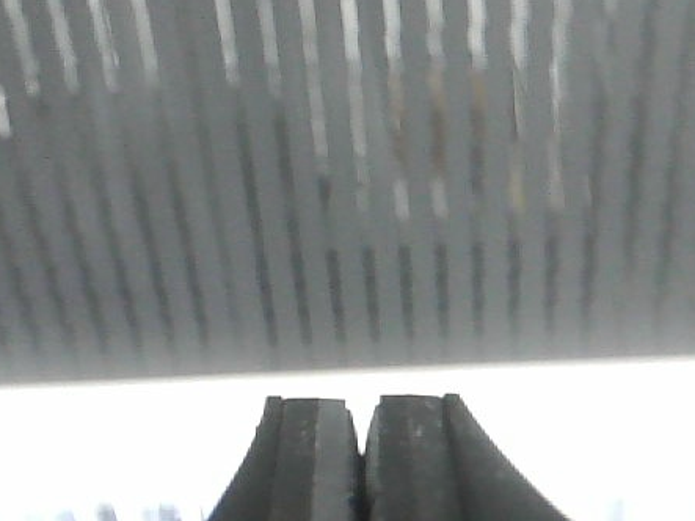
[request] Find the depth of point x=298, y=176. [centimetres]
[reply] about 32.9 cm
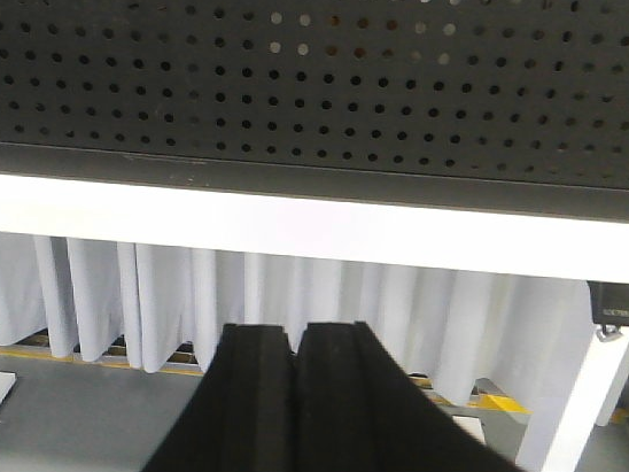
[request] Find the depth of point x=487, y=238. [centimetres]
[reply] about 36.4 cm
